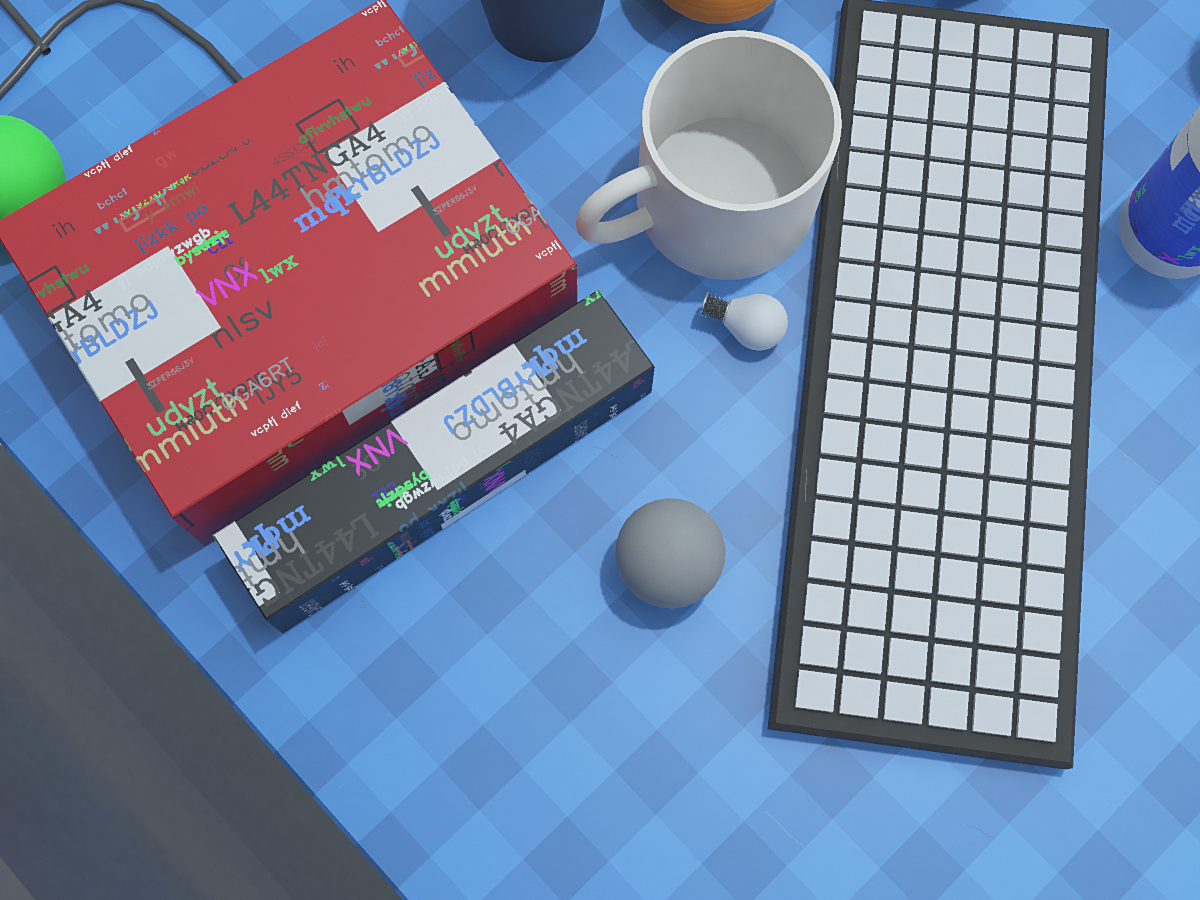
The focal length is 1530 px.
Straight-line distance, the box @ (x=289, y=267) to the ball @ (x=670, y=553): 20.5cm.
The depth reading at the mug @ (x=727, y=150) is 73.7cm.
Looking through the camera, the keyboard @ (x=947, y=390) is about 69.5cm away.
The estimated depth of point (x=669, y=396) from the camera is 70.8cm.
